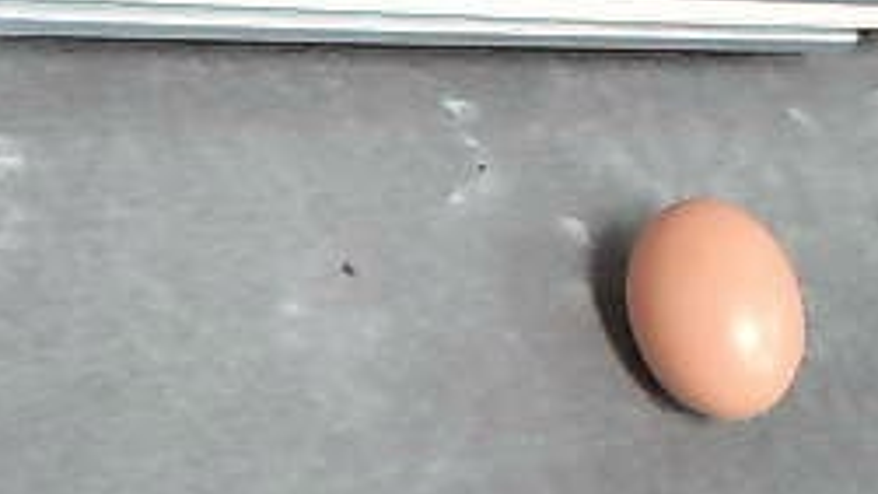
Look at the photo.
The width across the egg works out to 4.6 cm.
